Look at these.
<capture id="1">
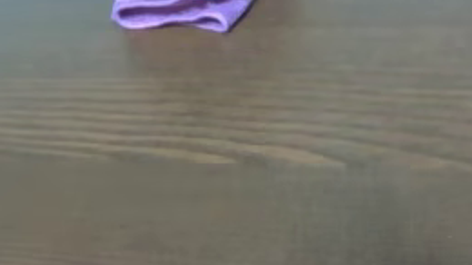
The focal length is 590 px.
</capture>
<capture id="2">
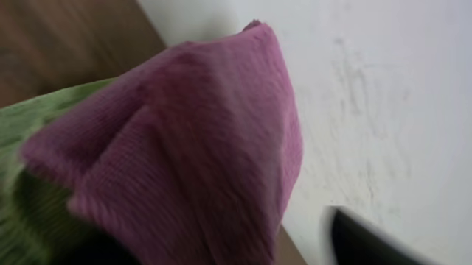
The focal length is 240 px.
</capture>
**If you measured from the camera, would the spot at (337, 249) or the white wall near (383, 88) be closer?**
The spot at (337, 249), I think.

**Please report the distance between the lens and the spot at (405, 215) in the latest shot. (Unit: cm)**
Maybe 31.3 cm.

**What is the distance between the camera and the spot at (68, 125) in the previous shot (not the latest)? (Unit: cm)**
It's 38.6 cm away.

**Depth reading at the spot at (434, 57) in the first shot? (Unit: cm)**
38.3 cm, roughly.

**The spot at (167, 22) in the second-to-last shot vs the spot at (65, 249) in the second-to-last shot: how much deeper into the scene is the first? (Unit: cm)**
By about 14.7 cm.

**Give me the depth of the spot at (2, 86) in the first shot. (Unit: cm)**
Its depth is about 43.3 cm.

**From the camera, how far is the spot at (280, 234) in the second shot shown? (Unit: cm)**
Around 42.2 cm.

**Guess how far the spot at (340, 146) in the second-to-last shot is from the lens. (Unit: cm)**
33.4 cm or so.

